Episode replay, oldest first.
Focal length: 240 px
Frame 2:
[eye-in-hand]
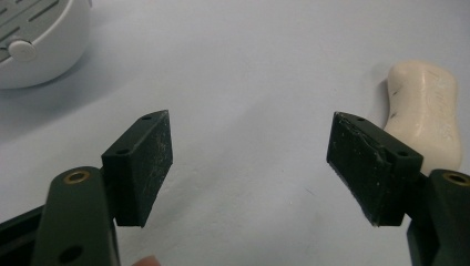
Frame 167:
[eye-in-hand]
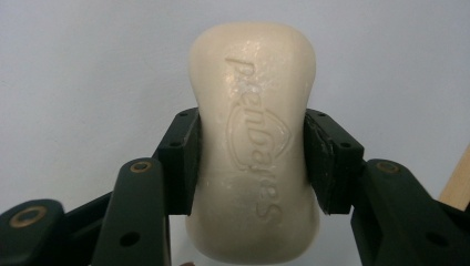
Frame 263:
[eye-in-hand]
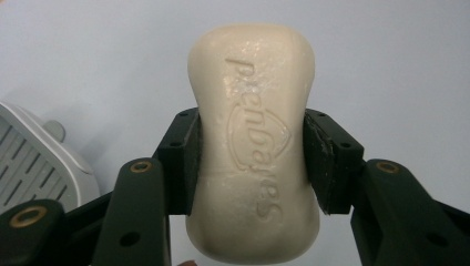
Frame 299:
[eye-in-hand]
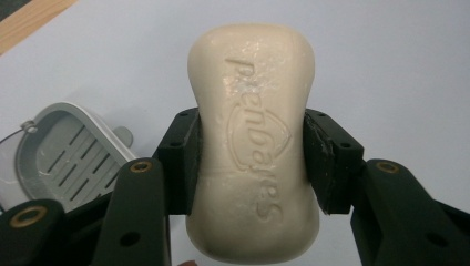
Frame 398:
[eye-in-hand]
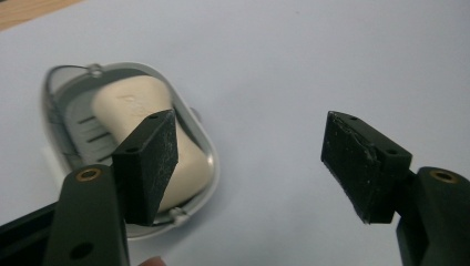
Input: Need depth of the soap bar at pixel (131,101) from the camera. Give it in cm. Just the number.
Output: 15.5
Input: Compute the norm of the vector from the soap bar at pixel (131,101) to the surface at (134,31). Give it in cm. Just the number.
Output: 12.1
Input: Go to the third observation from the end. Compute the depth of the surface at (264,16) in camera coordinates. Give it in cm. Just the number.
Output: 23.9
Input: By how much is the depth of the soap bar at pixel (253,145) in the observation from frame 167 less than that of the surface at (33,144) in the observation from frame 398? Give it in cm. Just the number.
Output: 11.6
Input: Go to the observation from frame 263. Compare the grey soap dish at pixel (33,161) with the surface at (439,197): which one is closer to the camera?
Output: grey soap dish at pixel (33,161)
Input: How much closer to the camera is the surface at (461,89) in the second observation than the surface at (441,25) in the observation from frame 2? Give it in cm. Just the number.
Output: 10.5
